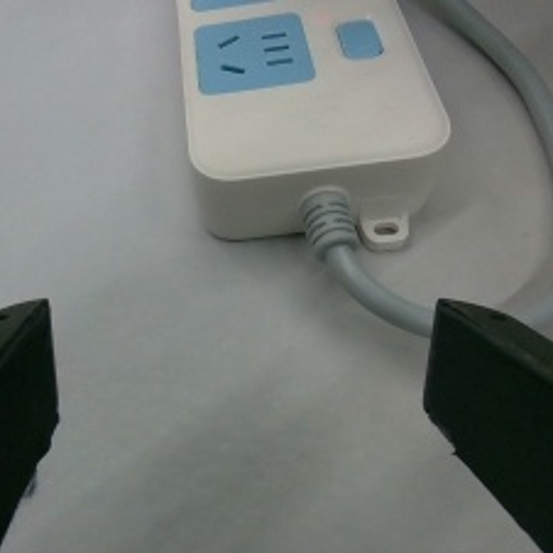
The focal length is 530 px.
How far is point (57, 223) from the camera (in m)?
0.177
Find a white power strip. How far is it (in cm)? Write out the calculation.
Pixel: (316, 116)
Endpoints: (187, 124), (449, 124)
Size in pixels = 449 - 187 = 262 px
Actual size: about 7.1 cm
Depth = focal length * actual size / size in pixels = 530 * 7.1 / 262 = 14.4 cm
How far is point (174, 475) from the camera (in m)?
0.132
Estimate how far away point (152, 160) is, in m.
0.187
